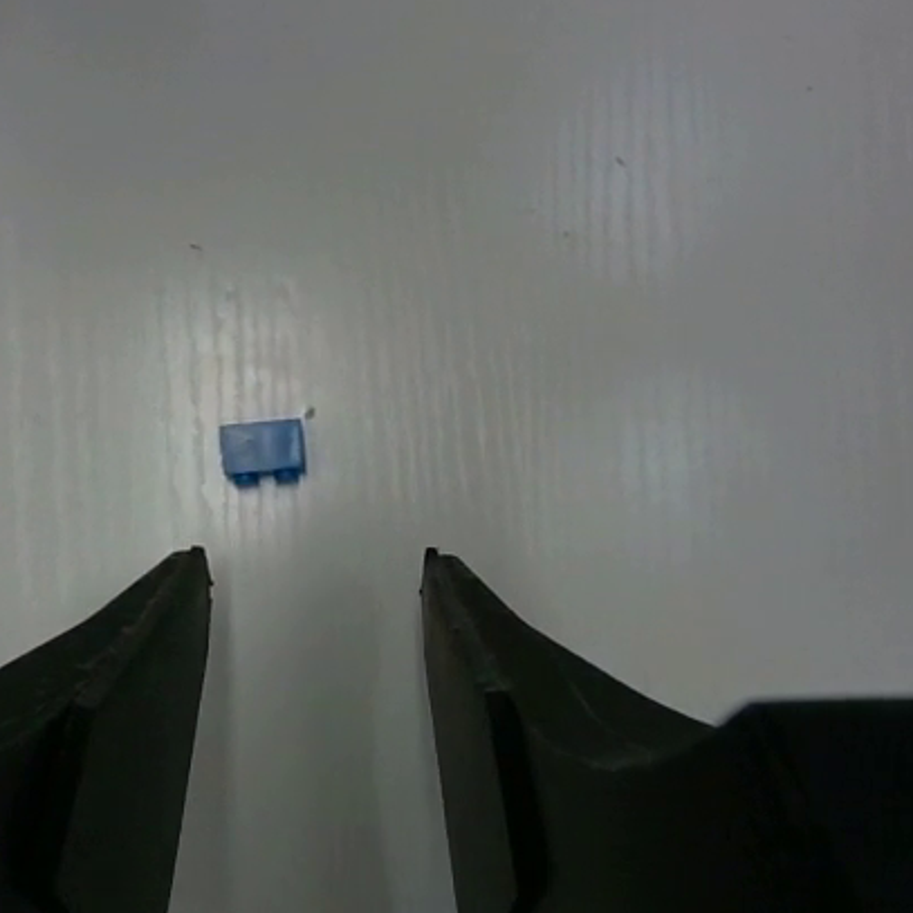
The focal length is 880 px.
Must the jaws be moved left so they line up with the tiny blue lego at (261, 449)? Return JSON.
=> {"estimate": true}
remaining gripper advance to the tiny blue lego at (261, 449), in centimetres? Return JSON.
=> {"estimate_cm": 2.9}
